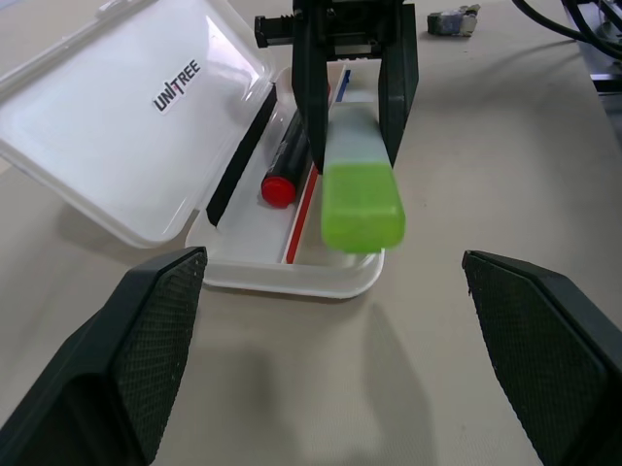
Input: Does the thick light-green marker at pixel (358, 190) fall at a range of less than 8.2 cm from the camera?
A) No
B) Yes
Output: A) No
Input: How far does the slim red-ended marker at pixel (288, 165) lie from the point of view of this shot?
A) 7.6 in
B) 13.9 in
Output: A) 7.6 in
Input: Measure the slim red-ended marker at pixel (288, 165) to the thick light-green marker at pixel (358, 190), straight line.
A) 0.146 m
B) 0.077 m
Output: B) 0.077 m
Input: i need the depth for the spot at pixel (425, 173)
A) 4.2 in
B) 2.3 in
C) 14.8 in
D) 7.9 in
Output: D) 7.9 in
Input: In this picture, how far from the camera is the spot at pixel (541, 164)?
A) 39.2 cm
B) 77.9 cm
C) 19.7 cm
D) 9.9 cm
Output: C) 19.7 cm
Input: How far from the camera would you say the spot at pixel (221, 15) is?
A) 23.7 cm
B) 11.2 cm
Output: A) 23.7 cm
